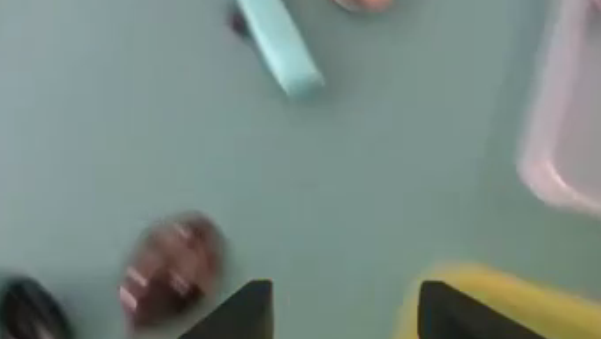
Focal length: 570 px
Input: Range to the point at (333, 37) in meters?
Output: 0.269 m.
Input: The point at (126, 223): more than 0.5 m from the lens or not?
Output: No.
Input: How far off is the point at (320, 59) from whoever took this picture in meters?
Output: The camera is 0.268 m from the point at (320, 59).
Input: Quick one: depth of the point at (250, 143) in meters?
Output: I'd estimate 0.267 m.
